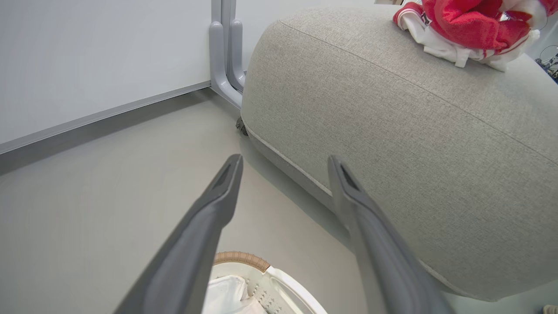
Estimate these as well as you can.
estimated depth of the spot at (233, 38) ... 23.1 in.
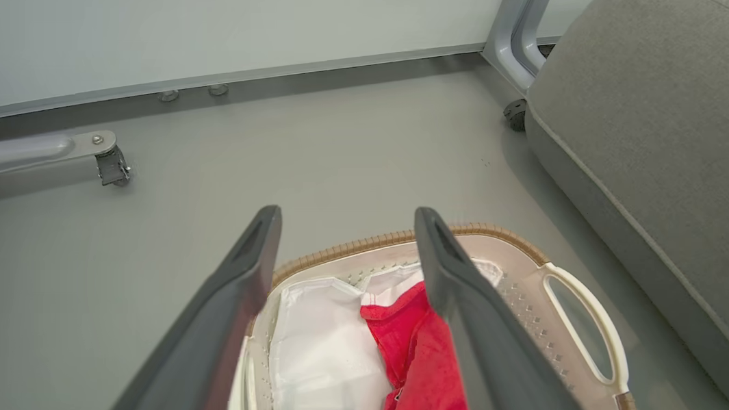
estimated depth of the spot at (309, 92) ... 26.0 in.
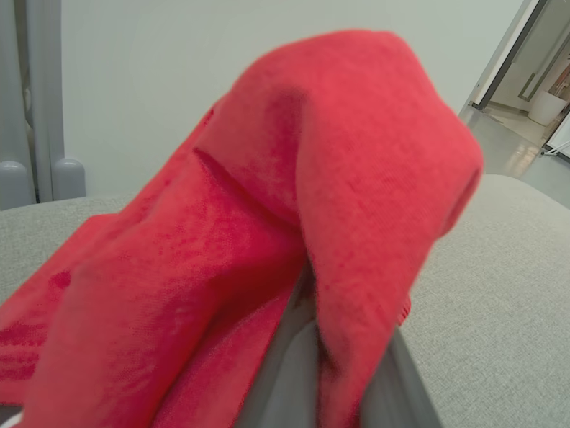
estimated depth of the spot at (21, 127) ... 19.8 in.
